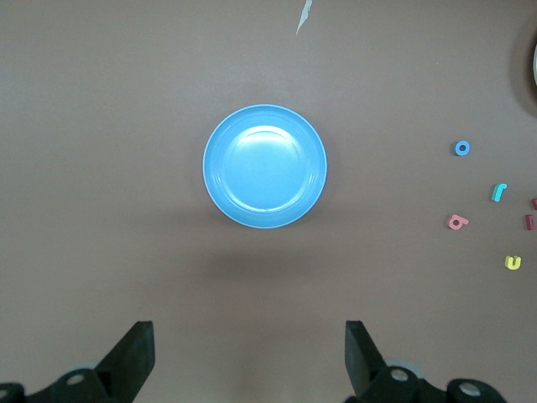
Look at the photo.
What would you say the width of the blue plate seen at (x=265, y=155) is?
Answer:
20 centimeters
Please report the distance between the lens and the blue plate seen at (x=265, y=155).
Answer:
54 centimeters
